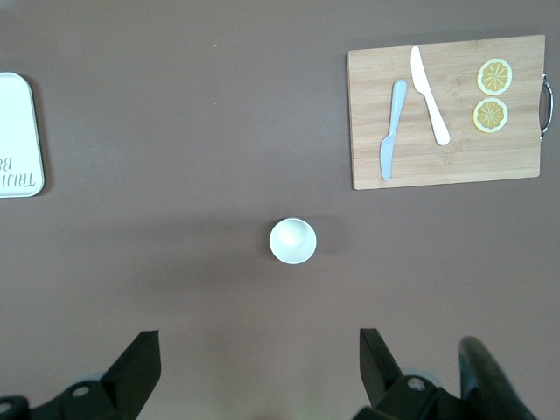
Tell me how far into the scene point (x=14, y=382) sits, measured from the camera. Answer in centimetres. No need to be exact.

68 centimetres

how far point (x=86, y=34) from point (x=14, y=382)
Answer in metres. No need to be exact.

0.70 metres

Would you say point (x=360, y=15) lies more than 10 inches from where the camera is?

yes

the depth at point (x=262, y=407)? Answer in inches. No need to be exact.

27 inches

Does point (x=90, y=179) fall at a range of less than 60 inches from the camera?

yes

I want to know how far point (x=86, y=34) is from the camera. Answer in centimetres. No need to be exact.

59 centimetres

